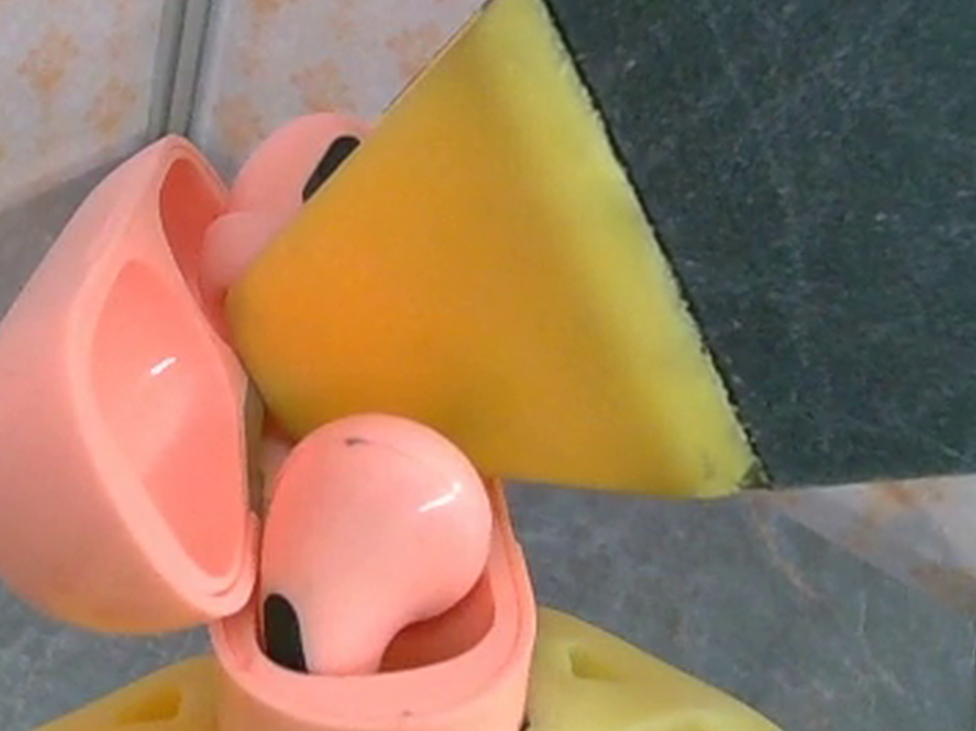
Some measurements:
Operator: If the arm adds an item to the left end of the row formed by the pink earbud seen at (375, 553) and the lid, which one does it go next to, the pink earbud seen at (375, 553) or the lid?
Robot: the lid
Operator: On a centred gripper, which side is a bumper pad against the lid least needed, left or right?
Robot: right
